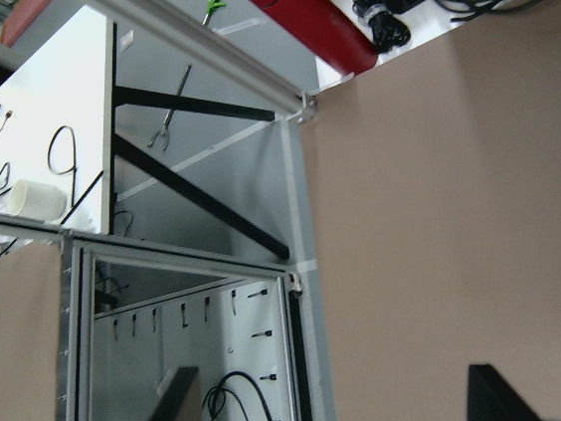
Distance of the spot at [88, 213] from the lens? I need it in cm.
Its depth is about 102.7 centimetres.
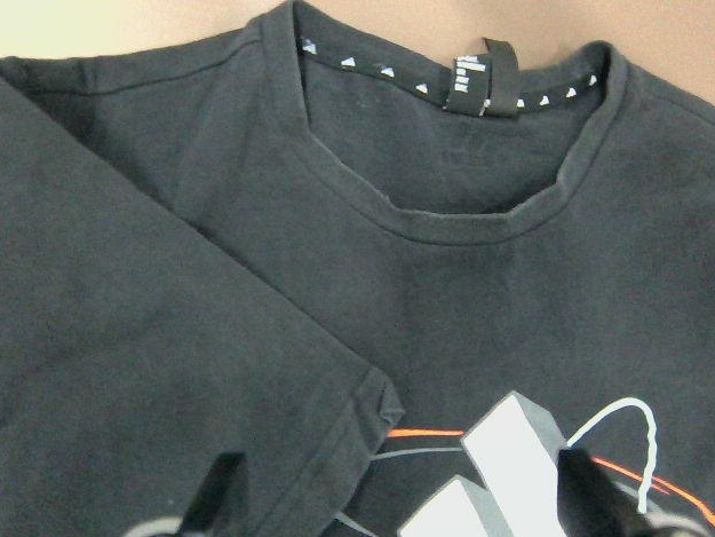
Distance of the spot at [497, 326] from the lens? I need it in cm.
Its depth is about 31.1 centimetres.
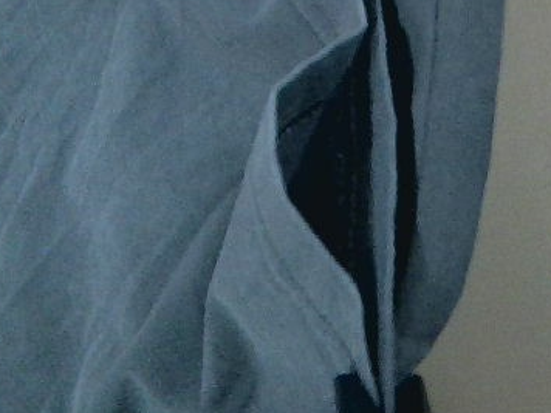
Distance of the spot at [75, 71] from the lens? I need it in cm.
Its depth is about 27.6 centimetres.
